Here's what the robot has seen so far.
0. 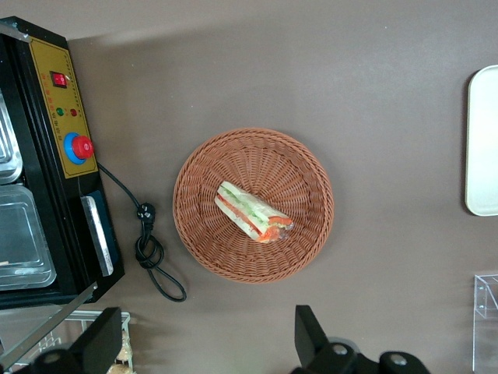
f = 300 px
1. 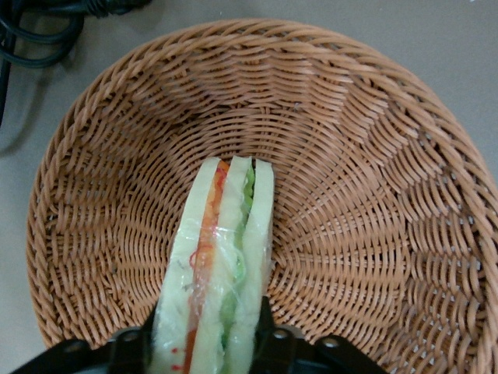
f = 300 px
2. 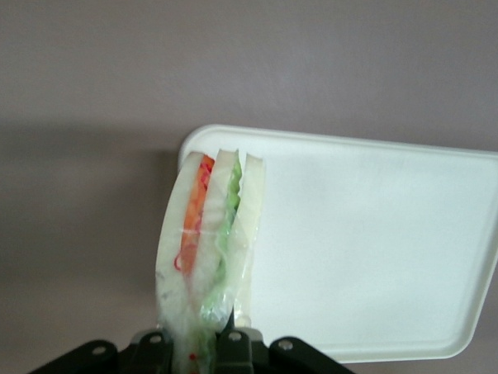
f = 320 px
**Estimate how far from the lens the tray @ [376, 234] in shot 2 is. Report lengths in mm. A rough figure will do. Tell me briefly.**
355 millimetres, roughly.

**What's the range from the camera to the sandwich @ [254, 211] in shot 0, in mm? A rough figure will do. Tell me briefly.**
Roughly 495 millimetres.

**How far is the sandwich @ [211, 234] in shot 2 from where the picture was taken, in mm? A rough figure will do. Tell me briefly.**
Maybe 142 millimetres.

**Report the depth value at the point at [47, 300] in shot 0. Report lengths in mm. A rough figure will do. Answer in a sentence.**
Its depth is about 512 millimetres.

